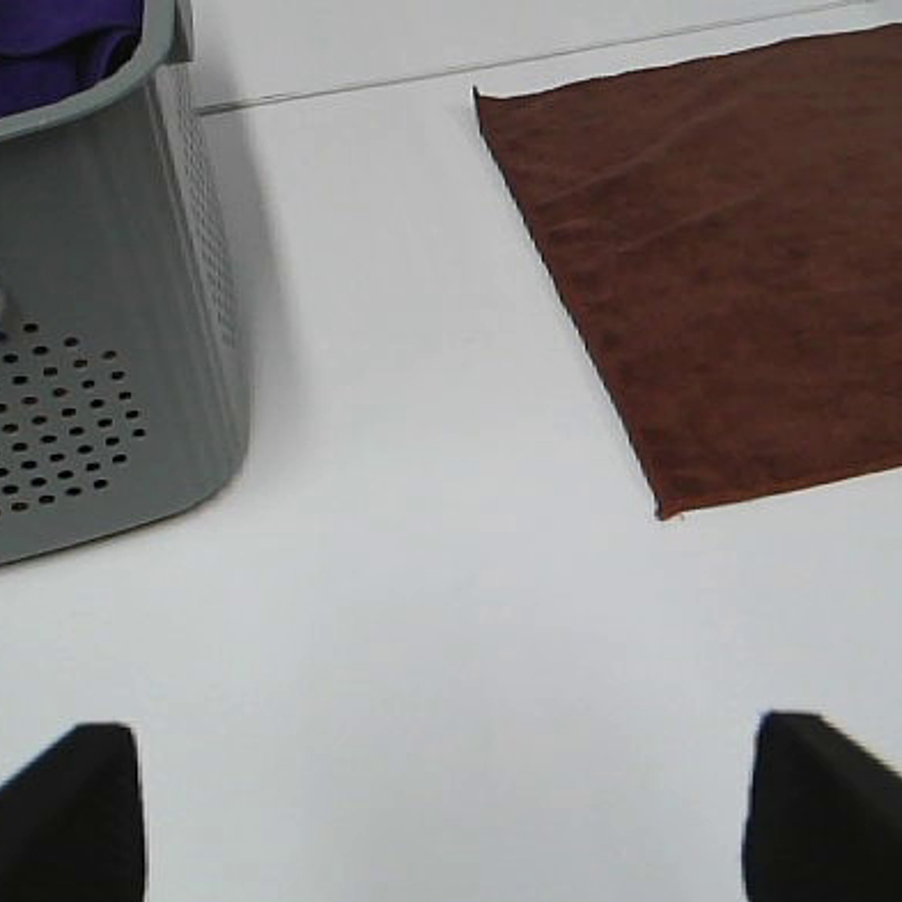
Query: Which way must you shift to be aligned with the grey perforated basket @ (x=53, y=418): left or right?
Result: left
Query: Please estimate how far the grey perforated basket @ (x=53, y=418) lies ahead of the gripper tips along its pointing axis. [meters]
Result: 0.294
